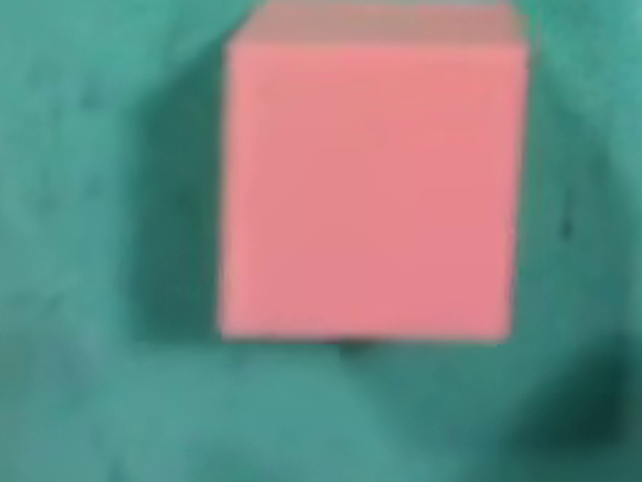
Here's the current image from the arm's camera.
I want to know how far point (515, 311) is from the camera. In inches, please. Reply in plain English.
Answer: About 6.6 inches from the camera.
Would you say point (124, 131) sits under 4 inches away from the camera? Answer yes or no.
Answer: No
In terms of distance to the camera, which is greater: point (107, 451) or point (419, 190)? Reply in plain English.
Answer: I'd go with point (107, 451).
